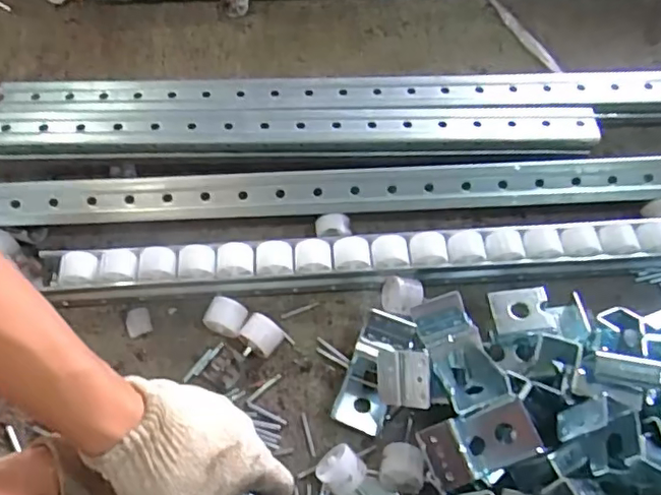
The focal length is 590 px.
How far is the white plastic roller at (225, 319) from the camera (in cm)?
54.1
